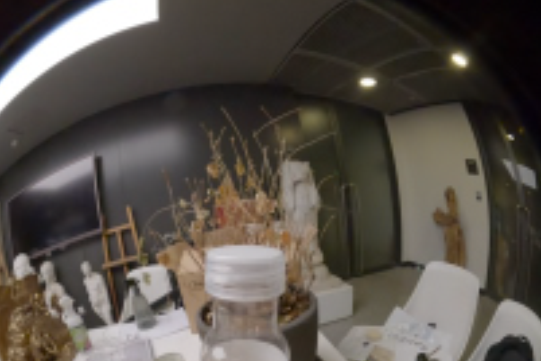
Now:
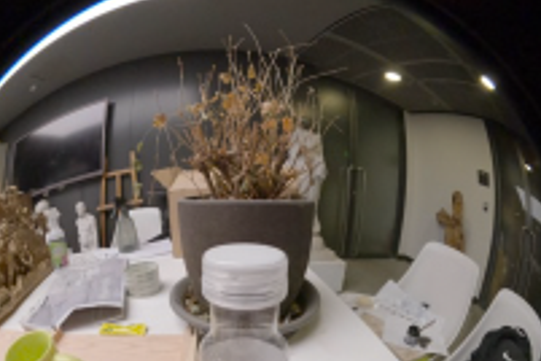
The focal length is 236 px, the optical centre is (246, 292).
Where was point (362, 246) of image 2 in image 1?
[366, 262]
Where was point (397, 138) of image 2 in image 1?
[382, 145]
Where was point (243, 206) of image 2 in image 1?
hidden
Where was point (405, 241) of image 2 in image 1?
[406, 247]
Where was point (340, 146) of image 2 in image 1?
[329, 167]
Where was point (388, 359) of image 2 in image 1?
out of view
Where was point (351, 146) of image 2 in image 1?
[339, 164]
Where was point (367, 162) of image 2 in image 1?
[357, 177]
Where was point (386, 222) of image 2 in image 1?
[385, 232]
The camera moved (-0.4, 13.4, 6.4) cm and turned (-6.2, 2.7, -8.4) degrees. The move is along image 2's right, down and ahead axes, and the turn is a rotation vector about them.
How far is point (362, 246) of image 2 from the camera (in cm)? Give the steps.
In image 1: (366, 262)
Lens distortion: too large to triangulate
Estimated depth ≈ 311.4 cm
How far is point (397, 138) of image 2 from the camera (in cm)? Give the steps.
In image 1: (382, 145)
Lens distortion: too large to triangulate
Estimated depth ≈ 242.2 cm
